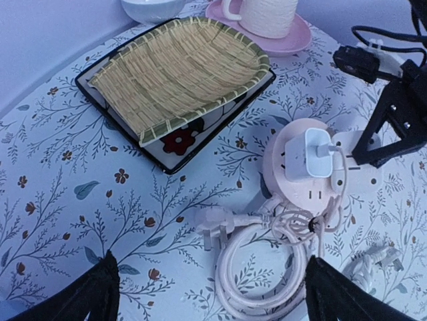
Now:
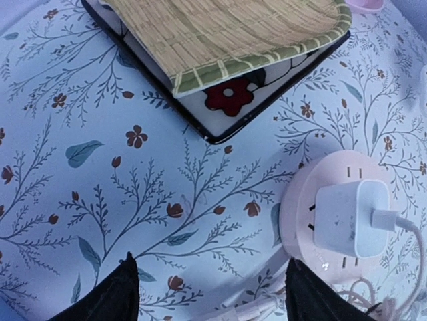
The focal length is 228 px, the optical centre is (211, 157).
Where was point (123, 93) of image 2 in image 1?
[111, 148]
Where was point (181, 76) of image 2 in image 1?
[143, 133]
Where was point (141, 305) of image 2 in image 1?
[130, 294]
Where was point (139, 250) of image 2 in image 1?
[127, 251]
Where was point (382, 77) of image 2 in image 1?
[312, 103]
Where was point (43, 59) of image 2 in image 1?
[51, 126]
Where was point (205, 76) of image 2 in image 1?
[157, 131]
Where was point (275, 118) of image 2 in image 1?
[215, 153]
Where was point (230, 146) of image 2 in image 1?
[184, 176]
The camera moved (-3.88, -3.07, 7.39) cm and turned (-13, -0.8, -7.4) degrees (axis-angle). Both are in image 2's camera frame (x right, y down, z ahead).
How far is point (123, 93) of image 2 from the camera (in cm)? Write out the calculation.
In image 1: (111, 148)
Lens distortion: too large to triangulate
Depth by eye ≈ 16.8 cm
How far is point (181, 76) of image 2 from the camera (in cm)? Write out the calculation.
In image 1: (143, 133)
Lens distortion: small
Corrected for the turn = (143, 133) rotated by (13, 0.8, 7.4) degrees = (150, 70)
Disparity in x = 150 - 181 = -31 px
Pixels from centre = 150 - 211 = -61 px
Depth = (focal length × move right - pixels from centre × move ahead) / disparity = (228 × (-3.88) - (-61) × 7.39) / (-31) = (-884.64 - (-450.79)) / (-31) = -433.85 / (-31) = 14.0 cm
